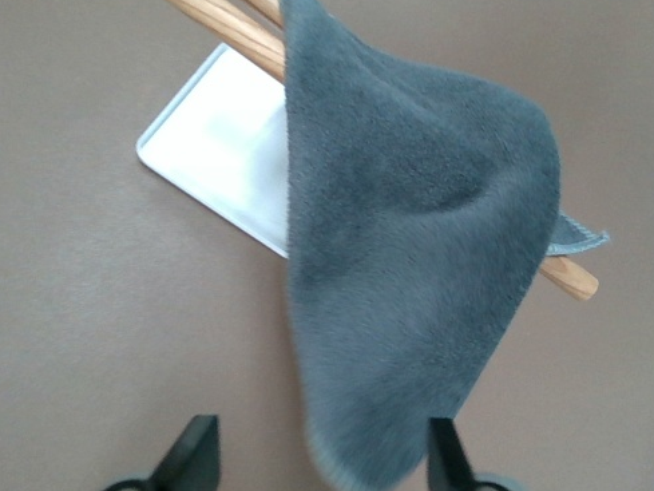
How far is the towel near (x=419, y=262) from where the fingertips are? 3.1 inches
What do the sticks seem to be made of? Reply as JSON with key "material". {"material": "wood"}
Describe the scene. A grey-blue fuzzy cloth is draped over light wooden sticks, with a white, flat, tray-like object partly hidden behind it. They are on a plain brownish surface. Two dark gripper fingers are visible at the bottom edge.
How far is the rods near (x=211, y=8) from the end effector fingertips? 6.6 inches
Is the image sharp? It is somewhat soft and grainy rather than crisp.
